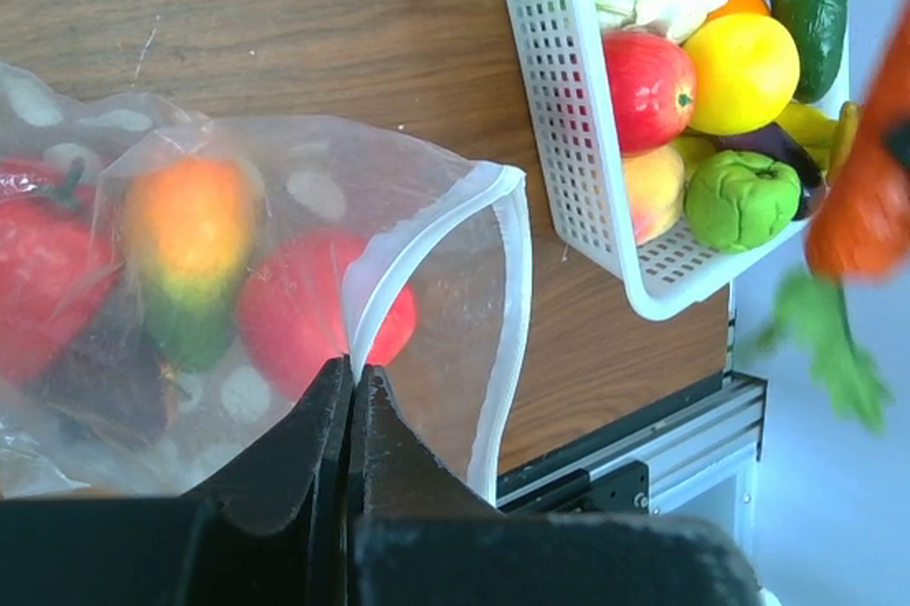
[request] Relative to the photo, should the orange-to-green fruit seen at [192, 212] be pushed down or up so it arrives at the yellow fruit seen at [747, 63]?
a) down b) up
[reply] b
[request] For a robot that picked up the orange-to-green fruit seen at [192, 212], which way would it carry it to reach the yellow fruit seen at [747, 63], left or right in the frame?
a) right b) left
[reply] a
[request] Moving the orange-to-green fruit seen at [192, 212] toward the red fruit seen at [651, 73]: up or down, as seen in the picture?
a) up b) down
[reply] a
